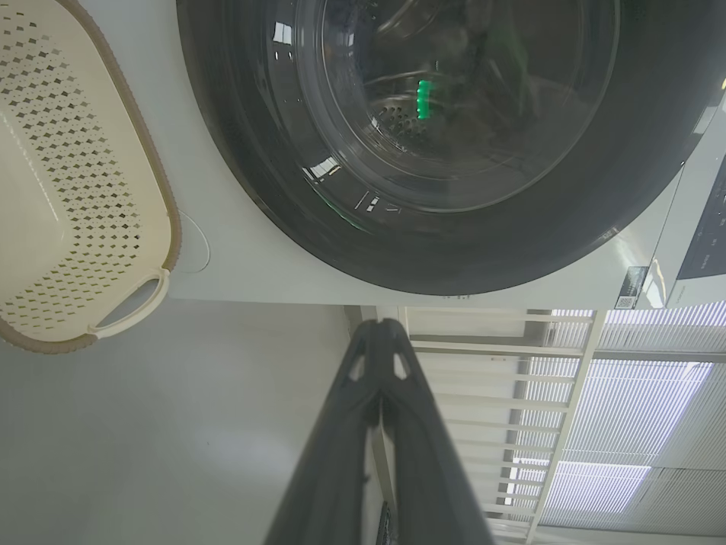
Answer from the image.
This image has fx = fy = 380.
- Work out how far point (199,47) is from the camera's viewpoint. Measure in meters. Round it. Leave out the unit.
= 0.32
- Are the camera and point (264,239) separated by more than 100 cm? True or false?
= false
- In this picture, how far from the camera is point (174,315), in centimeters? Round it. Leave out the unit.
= 62
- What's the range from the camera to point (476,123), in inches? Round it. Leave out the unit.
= 14
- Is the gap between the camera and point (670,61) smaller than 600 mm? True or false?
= true
